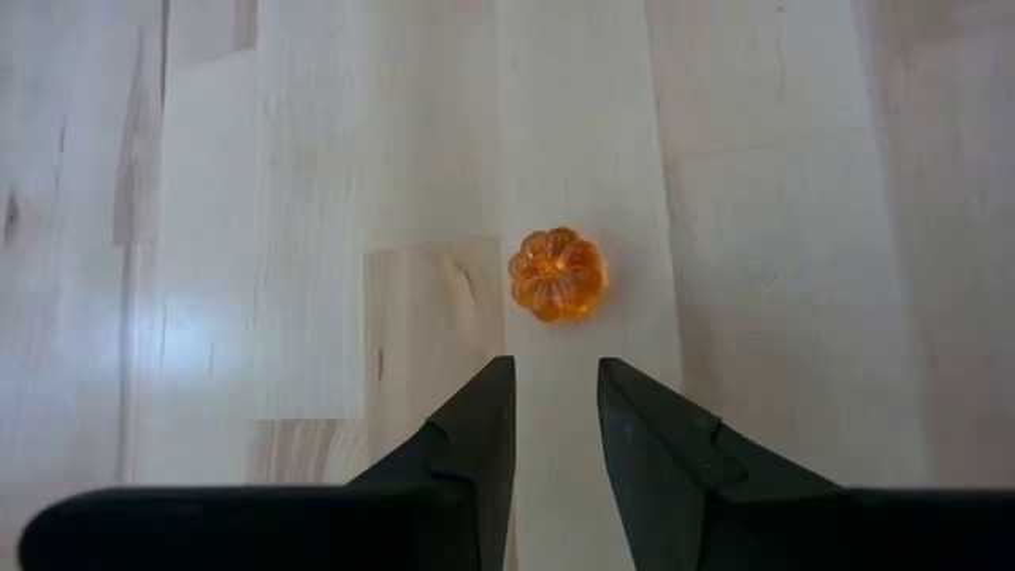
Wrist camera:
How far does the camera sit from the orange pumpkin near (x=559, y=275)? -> 12.4 centimeters
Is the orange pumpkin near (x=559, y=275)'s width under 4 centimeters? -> Yes
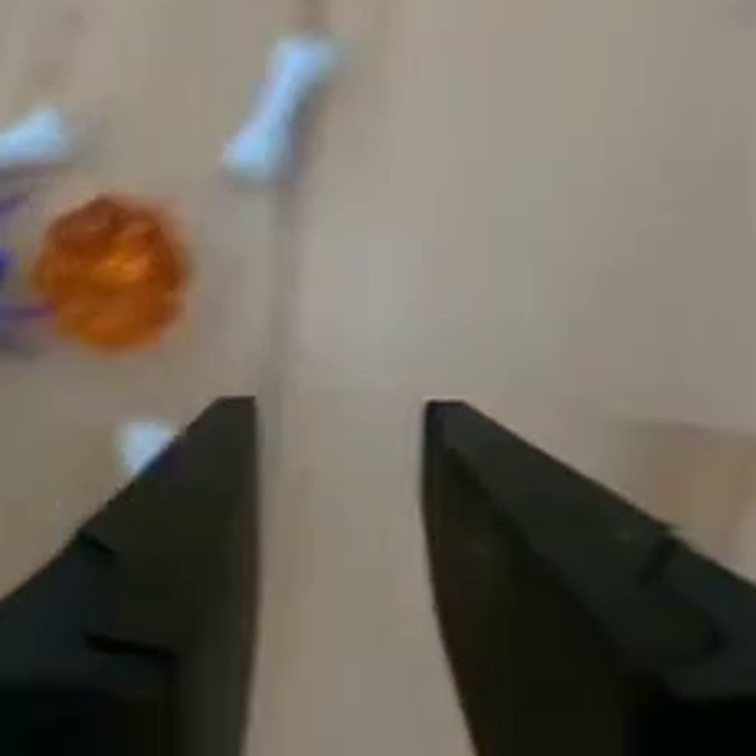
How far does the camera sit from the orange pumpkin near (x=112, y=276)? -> 16.4 centimeters
